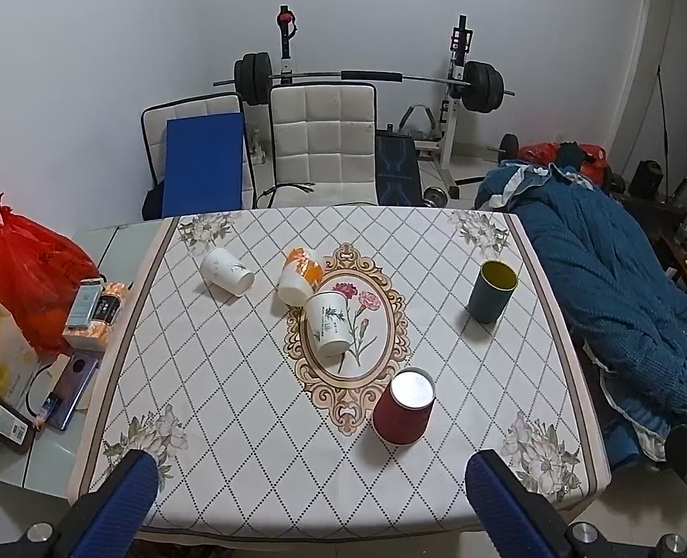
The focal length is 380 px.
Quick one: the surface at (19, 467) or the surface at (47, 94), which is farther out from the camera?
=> surface at (47, 94)
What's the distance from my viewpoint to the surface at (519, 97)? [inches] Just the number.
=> 87.7
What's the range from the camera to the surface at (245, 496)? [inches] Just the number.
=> 17.3
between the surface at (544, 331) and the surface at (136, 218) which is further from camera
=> surface at (136, 218)
